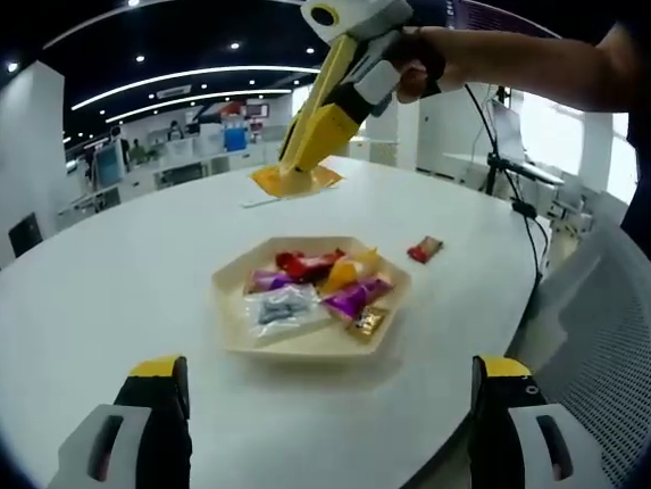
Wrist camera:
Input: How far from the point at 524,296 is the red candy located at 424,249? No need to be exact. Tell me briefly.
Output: Close to 0.18 m.
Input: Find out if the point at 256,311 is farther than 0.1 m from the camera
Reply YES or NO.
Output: YES.
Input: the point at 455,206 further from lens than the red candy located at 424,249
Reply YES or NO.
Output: YES.
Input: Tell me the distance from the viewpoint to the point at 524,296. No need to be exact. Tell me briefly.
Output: Maybe 0.25 m.
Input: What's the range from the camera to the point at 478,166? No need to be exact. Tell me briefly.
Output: 1.79 m, roughly.
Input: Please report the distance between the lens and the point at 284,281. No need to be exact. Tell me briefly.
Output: I'd say 0.26 m.
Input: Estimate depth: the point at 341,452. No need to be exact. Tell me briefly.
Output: Roughly 0.12 m.
